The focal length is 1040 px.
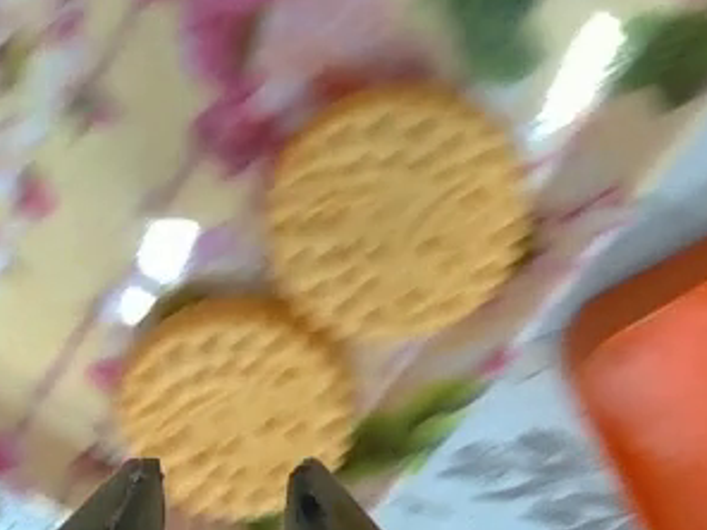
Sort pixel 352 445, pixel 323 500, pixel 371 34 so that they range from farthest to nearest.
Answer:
pixel 352 445 → pixel 371 34 → pixel 323 500

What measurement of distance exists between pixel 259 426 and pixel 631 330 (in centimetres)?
7.4

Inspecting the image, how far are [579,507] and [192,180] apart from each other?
112 millimetres

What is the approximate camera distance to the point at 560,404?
223mm

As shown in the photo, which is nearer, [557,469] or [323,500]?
[323,500]

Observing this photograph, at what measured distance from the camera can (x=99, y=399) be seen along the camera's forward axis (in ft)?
0.70

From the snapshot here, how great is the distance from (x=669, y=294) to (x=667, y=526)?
0.06m

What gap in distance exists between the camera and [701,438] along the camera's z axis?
0.23 metres

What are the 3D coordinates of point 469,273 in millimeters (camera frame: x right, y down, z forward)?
(21, 2, 195)

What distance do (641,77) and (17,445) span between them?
144 mm

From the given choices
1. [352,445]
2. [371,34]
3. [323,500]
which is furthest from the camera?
[352,445]

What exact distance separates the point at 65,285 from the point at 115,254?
1.2cm

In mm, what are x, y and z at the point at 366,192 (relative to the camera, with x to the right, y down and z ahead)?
(2, -13, 188)

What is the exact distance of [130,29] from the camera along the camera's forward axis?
18.7 centimetres

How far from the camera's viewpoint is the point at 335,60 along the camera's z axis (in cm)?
18.9

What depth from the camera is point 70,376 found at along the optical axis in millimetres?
211

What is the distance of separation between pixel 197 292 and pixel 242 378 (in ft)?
0.07

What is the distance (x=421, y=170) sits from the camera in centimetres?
18.8

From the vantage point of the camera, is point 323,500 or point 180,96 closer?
point 323,500

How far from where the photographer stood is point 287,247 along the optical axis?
0.19 metres

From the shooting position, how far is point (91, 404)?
0.21 m

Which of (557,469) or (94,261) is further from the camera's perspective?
(557,469)

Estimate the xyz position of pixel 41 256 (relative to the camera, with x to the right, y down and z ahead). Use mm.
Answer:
(-63, -2, 202)
